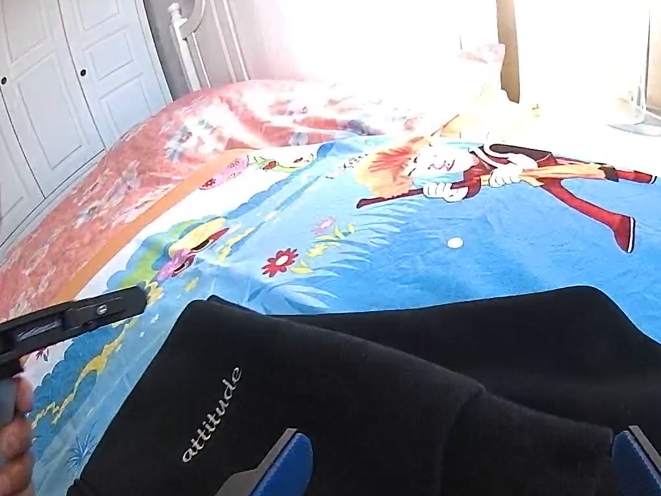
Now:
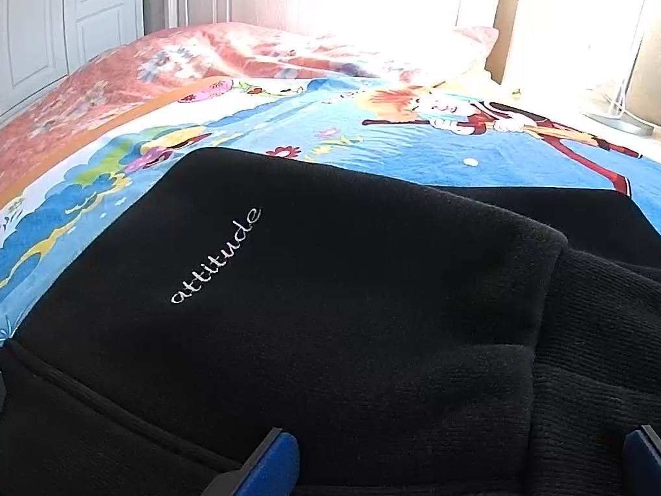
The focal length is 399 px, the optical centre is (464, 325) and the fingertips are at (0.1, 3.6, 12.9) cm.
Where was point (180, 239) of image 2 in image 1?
[190, 391]
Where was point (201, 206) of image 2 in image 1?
[199, 364]
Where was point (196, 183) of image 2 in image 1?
[195, 339]
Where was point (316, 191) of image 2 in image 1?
[278, 349]
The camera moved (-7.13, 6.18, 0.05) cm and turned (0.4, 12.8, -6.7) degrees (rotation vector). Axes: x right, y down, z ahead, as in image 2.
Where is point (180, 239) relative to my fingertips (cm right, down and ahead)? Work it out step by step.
Same point in image 1: (190, 391)
Lens distortion: too large to triangulate
Depth by eye ≈ 14.4 cm
Right of the camera ≈ -12.8 cm
Down from the camera ≈ -3.9 cm
From the fingertips = (right, down, depth) - fingertips = (-12.8, -3.9, 14.4) - (0.1, 3.6, 12.9) = (-12.9, -7.5, 1.5) cm
Between the fingers? no
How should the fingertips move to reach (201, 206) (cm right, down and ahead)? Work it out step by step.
Same point in image 1: (199, 364)
Lens distortion: too large to triangulate
Depth by eye ≈ 15.7 cm
Right of the camera ≈ -12.8 cm
Down from the camera ≈ -5.8 cm
From the fingertips = (right, down, depth) - fingertips = (-12.8, -5.8, 15.7) - (0.1, 3.6, 12.9) = (-12.9, -9.4, 2.8) cm
Between the fingers? no
